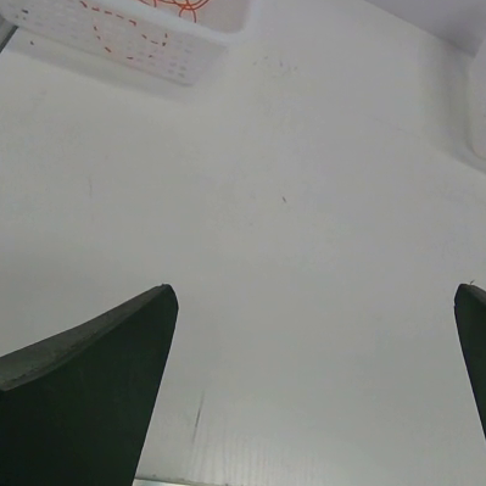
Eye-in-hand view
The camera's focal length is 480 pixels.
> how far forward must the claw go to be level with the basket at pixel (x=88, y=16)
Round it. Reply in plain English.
About 0.33m.
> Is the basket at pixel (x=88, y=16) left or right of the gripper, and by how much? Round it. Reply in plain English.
About 0.18m left, I think.
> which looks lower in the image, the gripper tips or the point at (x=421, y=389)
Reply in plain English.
The point at (x=421, y=389) is lower in the image.
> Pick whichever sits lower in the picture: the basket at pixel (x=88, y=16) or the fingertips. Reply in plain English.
In the picture, the fingertips appear lower than the basket at pixel (x=88, y=16).
